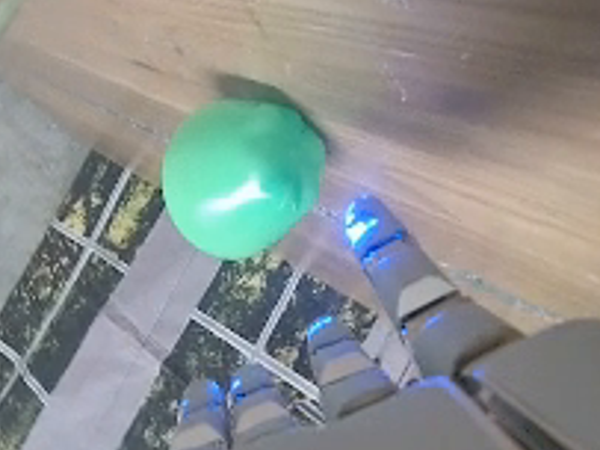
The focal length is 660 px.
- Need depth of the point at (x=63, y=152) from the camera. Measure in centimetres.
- About 102.4 cm from the camera.
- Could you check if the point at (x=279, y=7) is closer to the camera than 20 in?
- Yes
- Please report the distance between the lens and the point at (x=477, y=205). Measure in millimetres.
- Somewhere near 273 mm.
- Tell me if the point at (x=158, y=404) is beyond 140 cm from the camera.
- No
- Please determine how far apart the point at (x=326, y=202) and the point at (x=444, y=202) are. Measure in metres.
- 0.133 m or so.
